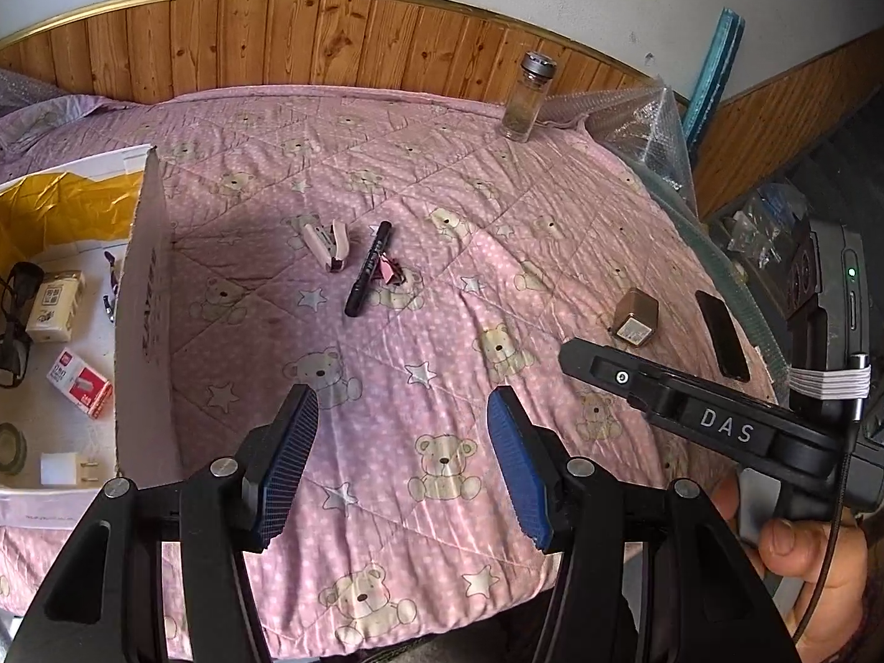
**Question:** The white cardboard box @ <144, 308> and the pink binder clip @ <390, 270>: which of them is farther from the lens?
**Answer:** The pink binder clip.

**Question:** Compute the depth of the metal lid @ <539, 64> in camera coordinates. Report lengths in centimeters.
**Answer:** 58.4 centimeters.

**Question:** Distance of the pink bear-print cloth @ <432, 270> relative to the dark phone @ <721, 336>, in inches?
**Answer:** 19.7 inches.

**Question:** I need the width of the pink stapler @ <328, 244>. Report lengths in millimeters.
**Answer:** 42 millimeters.

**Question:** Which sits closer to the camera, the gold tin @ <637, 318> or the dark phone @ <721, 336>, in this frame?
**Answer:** The gold tin.

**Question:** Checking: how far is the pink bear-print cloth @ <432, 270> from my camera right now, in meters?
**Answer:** 0.421 meters.

